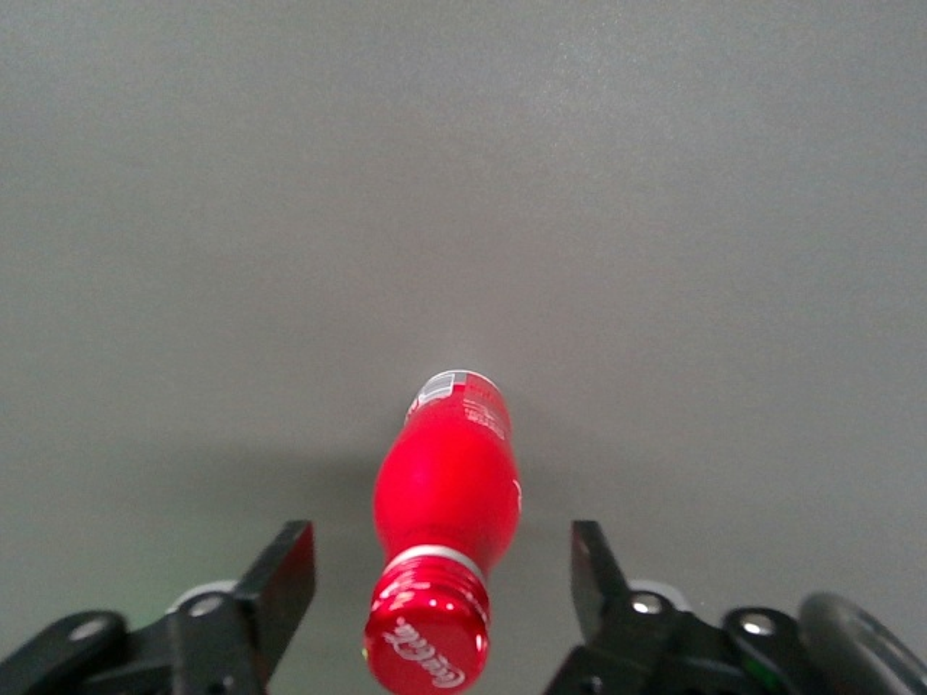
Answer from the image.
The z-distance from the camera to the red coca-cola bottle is 16.1 centimeters.
